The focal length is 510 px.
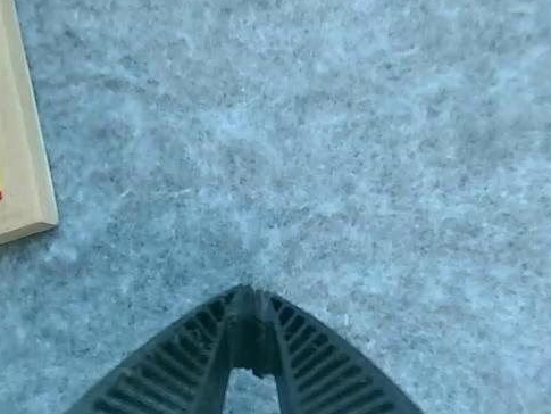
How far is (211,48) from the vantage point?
14.9cm

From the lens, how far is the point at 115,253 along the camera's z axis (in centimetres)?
14.5

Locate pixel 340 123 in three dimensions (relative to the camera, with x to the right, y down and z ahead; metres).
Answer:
(0.018, -0.023, 0.140)

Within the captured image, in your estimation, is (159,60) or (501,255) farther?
(159,60)

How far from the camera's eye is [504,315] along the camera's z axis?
0.422 feet

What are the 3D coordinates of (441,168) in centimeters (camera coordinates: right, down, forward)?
(4.4, -1.0, 13.5)

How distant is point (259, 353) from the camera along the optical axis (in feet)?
0.383

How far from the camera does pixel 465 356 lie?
0.422 feet

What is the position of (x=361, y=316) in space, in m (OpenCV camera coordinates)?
(0.022, 0.028, 0.132)

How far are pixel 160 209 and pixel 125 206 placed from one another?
1.0 cm

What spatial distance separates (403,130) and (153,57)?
75 mm

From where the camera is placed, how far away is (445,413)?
12.7 centimetres

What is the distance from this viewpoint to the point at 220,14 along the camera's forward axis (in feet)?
0.493

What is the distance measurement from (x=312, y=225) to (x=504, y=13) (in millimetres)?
78

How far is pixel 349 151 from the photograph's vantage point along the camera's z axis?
139 mm

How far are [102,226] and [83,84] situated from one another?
4.3 cm

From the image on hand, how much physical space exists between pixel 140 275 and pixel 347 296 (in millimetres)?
57

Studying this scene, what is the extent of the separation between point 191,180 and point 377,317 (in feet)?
0.207

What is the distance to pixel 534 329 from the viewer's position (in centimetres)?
12.8
